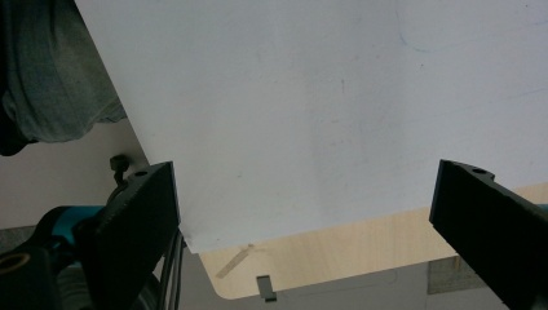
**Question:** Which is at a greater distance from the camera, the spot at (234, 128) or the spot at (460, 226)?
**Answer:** spot at (234, 128)

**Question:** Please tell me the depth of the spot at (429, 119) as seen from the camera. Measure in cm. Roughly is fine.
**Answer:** 32

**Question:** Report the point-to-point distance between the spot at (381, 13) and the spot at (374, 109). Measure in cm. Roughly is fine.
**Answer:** 10

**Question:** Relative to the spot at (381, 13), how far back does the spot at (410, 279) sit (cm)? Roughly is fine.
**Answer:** 118

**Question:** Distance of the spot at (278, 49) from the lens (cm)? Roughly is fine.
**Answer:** 29

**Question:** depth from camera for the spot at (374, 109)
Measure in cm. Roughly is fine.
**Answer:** 32

